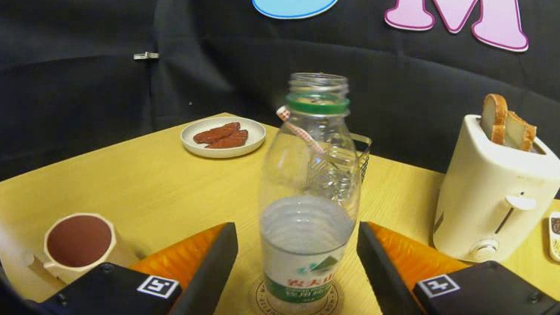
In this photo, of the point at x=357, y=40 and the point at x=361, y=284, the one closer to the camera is the point at x=361, y=284.
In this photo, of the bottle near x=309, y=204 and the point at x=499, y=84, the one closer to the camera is the bottle near x=309, y=204.
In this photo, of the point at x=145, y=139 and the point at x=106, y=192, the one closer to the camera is the point at x=106, y=192.
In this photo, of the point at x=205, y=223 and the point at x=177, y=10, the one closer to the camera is the point at x=205, y=223.
